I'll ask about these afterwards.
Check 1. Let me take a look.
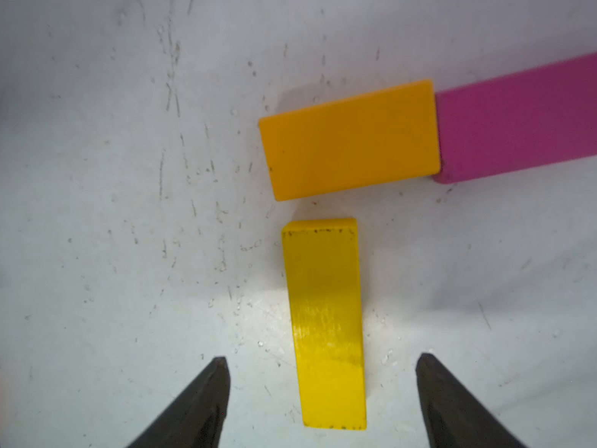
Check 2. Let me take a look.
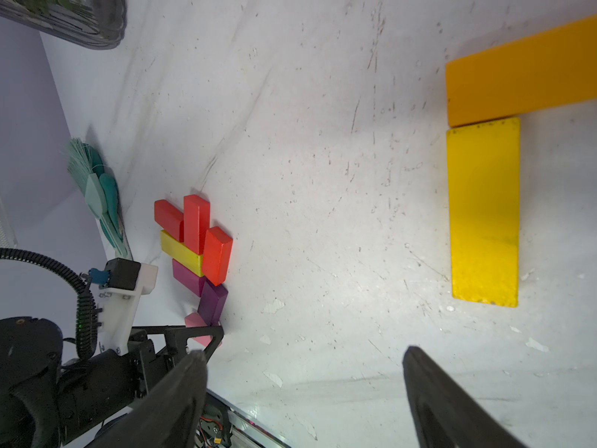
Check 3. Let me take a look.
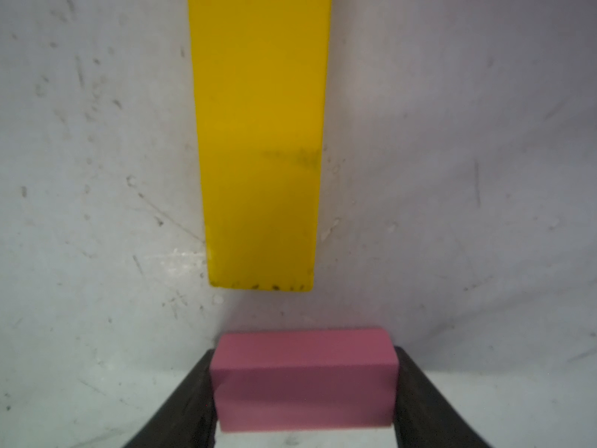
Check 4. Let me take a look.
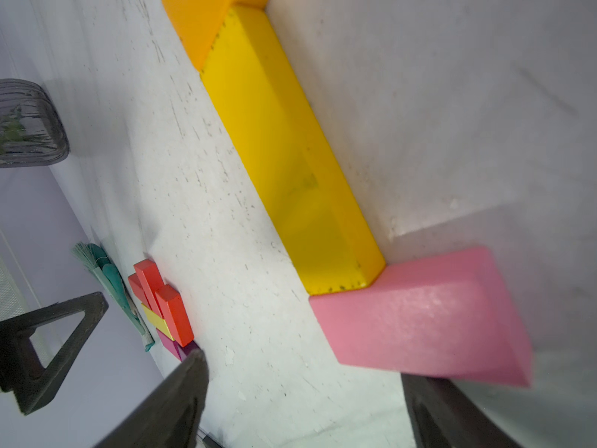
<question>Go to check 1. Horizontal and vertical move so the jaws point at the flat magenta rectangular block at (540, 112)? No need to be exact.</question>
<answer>right 7cm, then up 8cm</answer>
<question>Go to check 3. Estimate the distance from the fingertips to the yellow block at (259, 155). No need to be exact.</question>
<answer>7cm</answer>
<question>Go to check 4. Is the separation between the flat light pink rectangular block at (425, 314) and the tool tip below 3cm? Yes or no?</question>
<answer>no</answer>
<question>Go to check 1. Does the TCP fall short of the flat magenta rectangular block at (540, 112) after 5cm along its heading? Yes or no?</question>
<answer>no</answer>
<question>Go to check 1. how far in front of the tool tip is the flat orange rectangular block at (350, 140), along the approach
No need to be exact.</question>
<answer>3cm</answer>
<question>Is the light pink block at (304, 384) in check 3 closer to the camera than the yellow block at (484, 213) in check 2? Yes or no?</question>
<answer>yes</answer>
